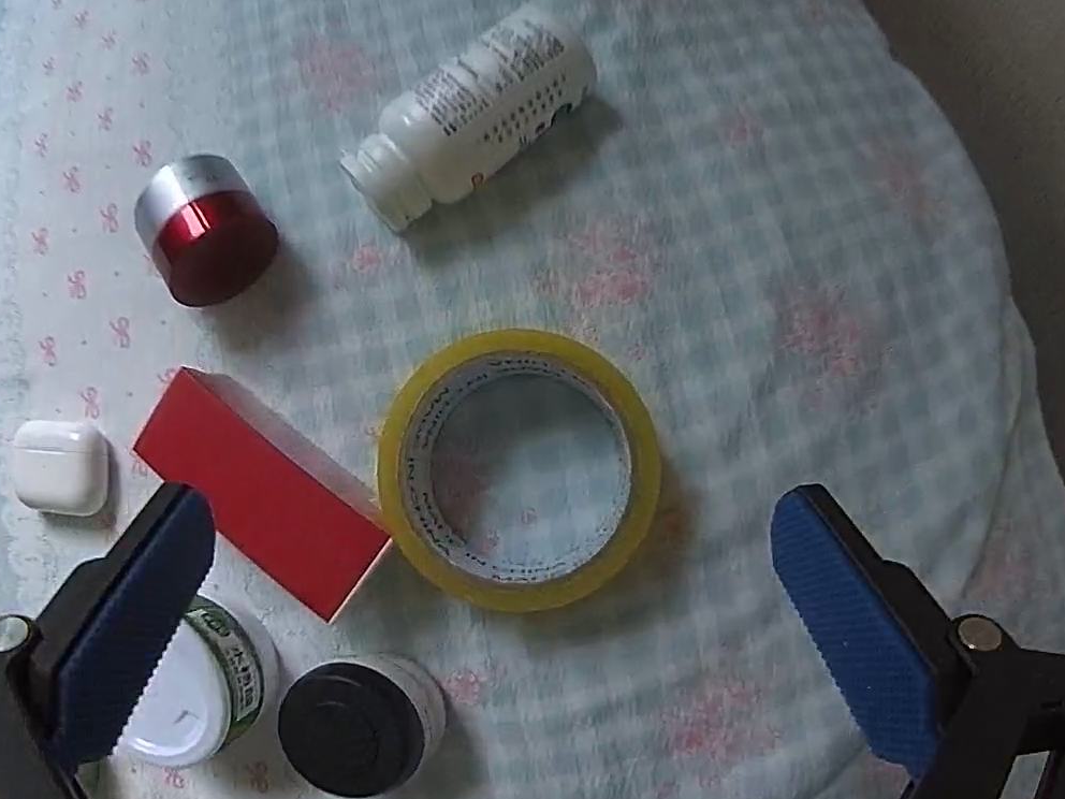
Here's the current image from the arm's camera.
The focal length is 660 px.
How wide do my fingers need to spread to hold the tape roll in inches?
about 4.0 inches
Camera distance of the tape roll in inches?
about 8.6 inches
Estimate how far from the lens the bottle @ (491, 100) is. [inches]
about 10.2 inches
